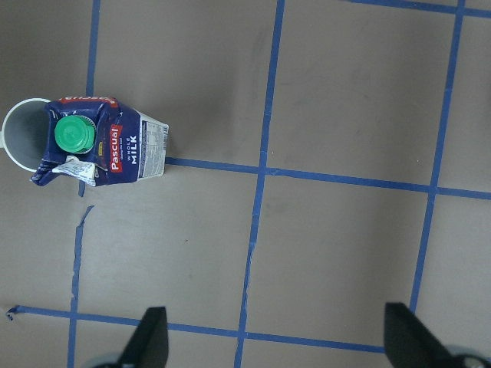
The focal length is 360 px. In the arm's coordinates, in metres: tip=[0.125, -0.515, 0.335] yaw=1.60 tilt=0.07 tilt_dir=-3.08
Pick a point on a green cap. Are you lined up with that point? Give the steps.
Green cap: at (74, 129)
Where the gripper would land: (258, 218)
Gap right in the picture: about -0.154 m
Gap up in the picture: about 0.102 m
Picture right, in the arm's axes = (cos(yaw), sin(yaw)) = (cos(1.60), sin(1.60)) = (-0.029, 1.000)
Picture up, in the arm's axes = (-sin(yaw), cos(yaw)) = (-1.000, -0.029)
Move = gap right * picture right + gap up * picture up = -0.154 * (-0.029, 1.000) + 0.102 * (-1.000, -0.029) = (-0.098, -0.157) m
Target = tip + move = (0.125, -0.515) + (-0.098, -0.157) = (0.027, -0.672) m
Length of the move = sqrt((-0.098)^2 + (-0.157)^2) = 0.185 m
Lined up (within 0.02 m)? 0.185 >= 0.02, so no
